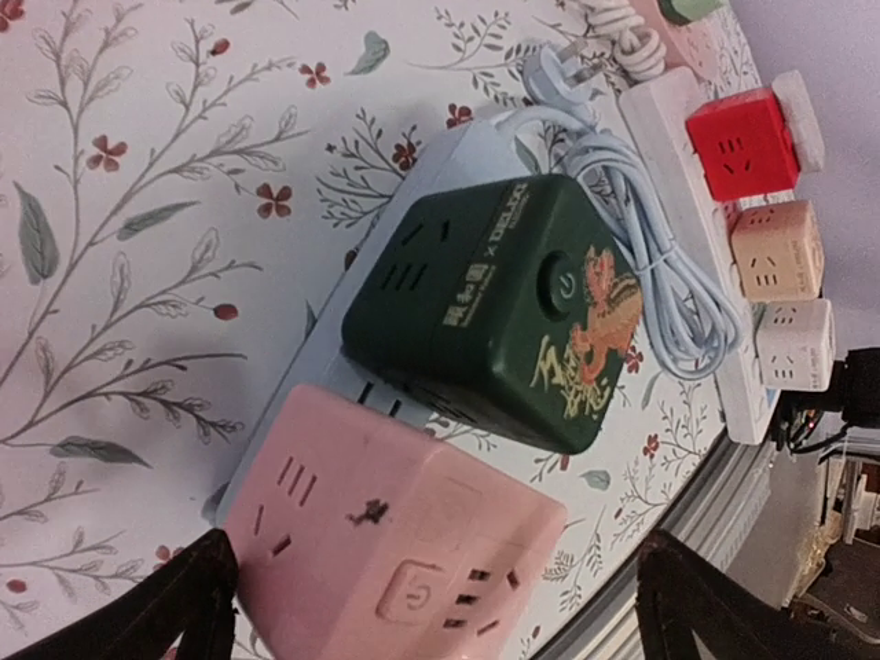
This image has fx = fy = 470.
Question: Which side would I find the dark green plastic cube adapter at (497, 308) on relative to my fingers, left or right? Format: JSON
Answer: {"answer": "right"}

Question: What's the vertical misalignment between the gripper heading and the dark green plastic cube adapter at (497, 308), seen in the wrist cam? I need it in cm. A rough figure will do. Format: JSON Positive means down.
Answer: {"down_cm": -5}

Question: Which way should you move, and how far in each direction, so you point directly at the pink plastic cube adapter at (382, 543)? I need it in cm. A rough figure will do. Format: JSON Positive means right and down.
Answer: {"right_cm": -1, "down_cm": -2}

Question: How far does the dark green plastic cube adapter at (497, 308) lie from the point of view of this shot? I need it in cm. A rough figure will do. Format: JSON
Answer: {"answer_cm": 9}

